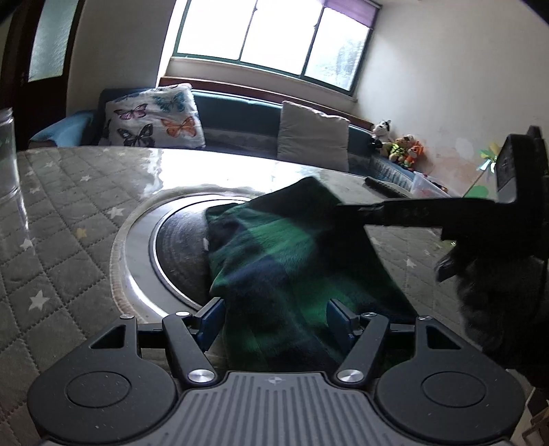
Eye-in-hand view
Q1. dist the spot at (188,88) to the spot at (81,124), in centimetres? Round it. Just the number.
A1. 76

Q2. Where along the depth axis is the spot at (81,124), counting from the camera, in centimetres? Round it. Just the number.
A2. 111

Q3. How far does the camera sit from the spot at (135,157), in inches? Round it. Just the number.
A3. 18

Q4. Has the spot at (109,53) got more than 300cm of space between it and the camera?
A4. No.

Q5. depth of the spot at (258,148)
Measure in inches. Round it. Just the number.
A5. 74

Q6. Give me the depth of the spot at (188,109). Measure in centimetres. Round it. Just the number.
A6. 143

